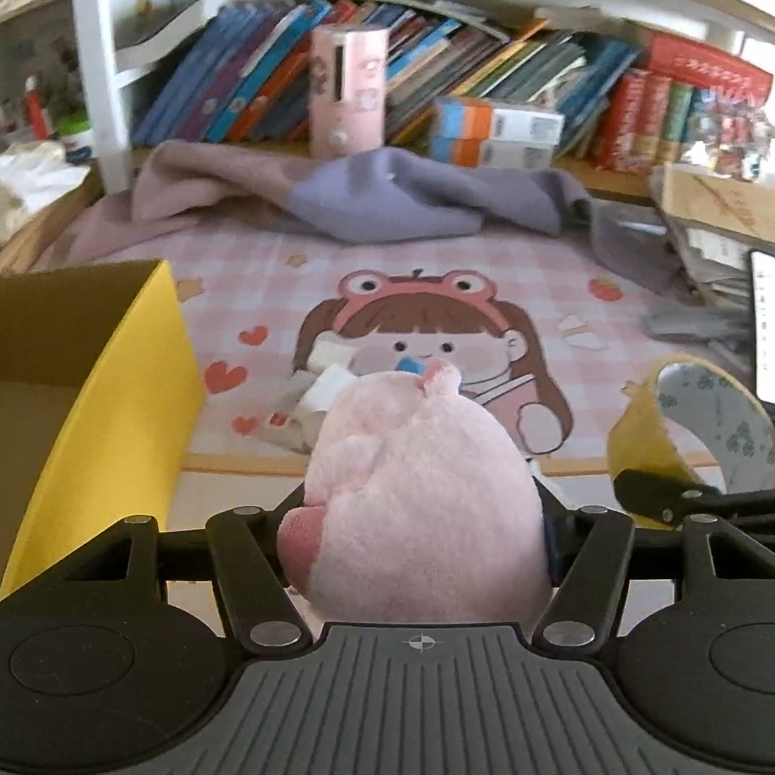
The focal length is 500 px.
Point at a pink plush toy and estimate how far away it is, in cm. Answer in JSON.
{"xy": [423, 494], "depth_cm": 9.6}
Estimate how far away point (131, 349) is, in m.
0.22
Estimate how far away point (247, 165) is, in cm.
45.8
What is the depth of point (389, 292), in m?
0.44
